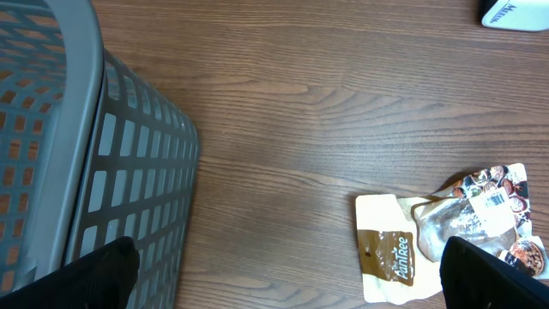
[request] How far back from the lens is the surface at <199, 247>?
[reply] Depth: 0.408 m.
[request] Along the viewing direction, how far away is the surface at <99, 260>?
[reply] 0.077 m from the camera.
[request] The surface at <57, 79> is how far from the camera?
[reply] Roughly 0.340 m from the viewpoint.
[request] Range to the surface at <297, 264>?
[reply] About 0.391 m from the camera.
